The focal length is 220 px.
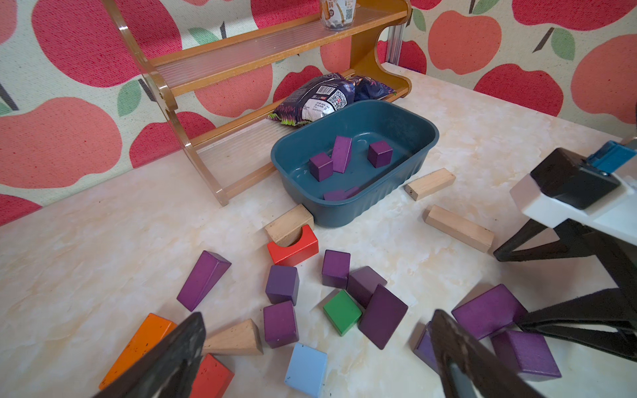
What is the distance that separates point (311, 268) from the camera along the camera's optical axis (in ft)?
0.92

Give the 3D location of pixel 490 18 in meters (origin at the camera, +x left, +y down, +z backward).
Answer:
(-0.417, -0.389, -0.526)

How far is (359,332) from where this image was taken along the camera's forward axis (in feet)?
0.76

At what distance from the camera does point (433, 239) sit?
0.969 feet

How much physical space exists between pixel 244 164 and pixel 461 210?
0.36 meters

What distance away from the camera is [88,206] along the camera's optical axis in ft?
1.23

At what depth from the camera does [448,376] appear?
8.2cm

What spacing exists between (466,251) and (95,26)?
0.62m

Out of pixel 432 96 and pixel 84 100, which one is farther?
pixel 432 96

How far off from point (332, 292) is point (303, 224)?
0.273 feet

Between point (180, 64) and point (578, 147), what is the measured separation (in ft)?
2.22

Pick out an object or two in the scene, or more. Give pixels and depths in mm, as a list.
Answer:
- teal storage bin (348, 210): 275 mm
- purple brick (281, 323): 213 mm
- light-blue block (306, 365): 190 mm

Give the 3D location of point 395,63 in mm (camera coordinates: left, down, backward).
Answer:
(-274, -411, -752)

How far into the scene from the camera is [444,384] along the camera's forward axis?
0.277 ft

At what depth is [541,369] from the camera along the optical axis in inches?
7.11

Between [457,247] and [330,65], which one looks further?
[330,65]

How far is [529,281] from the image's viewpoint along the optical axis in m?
0.25

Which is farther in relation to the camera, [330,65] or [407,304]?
[330,65]
